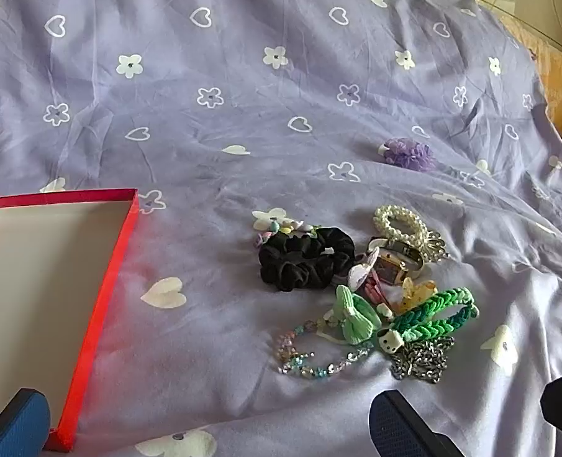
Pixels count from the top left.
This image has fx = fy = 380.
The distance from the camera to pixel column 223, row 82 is 60.4 centimeters.
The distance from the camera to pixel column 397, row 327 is 25.9 centimeters.
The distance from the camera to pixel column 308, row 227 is 38.2 centimeters.
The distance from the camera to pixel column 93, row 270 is 31.1 centimeters.
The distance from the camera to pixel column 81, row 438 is 17.7 centimeters.
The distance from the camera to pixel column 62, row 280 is 29.5 centimeters.
